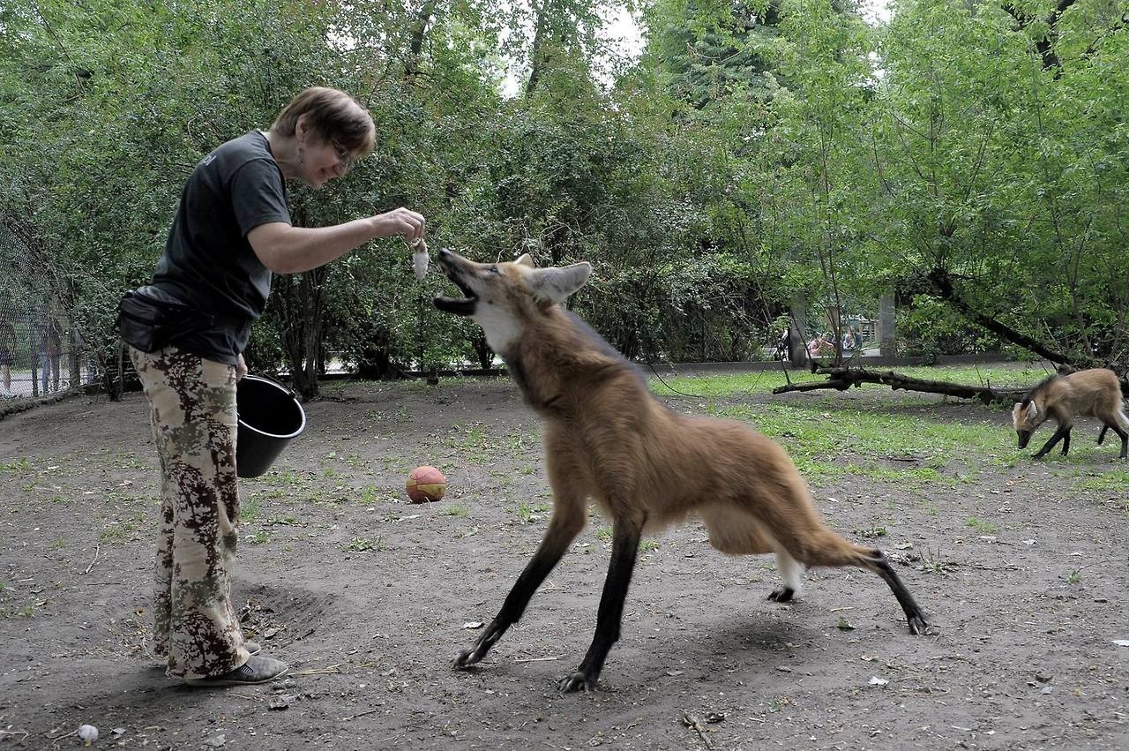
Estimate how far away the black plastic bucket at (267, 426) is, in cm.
333.8
